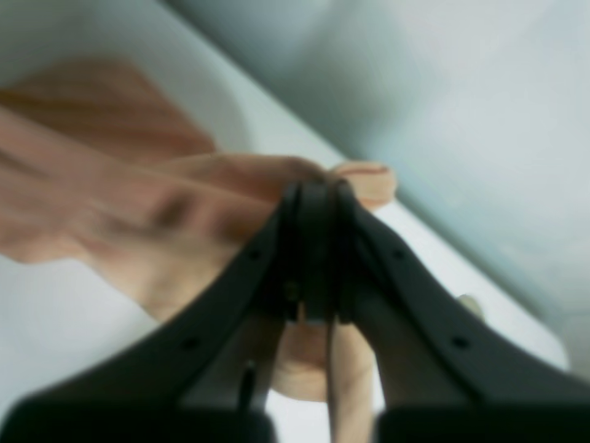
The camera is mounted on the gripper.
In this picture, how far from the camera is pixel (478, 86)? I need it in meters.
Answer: Roughly 0.372 meters from the viewpoint.
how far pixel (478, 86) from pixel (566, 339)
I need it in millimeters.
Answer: The distance is about 514 millimeters.
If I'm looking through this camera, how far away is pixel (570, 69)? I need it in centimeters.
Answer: Close to 31.1 centimeters.
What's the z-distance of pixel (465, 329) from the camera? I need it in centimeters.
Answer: Roughly 5.9 centimeters.
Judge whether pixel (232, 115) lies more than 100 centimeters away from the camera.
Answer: no
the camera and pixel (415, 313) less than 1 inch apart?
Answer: no
